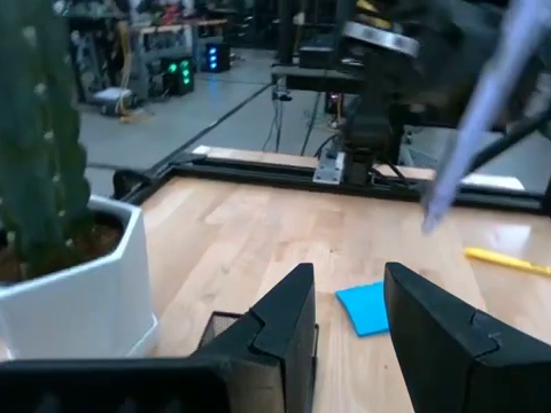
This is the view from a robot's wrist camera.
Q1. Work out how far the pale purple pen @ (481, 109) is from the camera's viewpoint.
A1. 7 in

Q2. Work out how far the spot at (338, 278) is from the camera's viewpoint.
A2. 19 in

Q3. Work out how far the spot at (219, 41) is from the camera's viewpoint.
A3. 228 in

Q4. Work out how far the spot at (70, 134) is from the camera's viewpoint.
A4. 11 in

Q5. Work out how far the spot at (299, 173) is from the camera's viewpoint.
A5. 30 in

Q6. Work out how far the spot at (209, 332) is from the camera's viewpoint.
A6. 14 in

